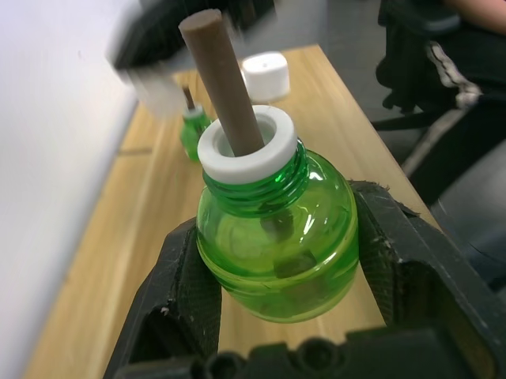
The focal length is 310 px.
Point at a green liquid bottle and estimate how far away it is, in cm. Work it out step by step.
Pixel: (195, 118)
Edges: (185, 152), (201, 106)
Size in the image = √((201 − 185)² + (152 − 106)²) = 49 px
Physical size ≈ 5.1 cm
Distance = focal length × physical size ÷ size in the image = 310 × 5.1 ÷ 49 = 32.3 cm
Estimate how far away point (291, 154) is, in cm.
6.8
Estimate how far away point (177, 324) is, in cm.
6.5
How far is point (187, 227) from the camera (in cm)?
8.6
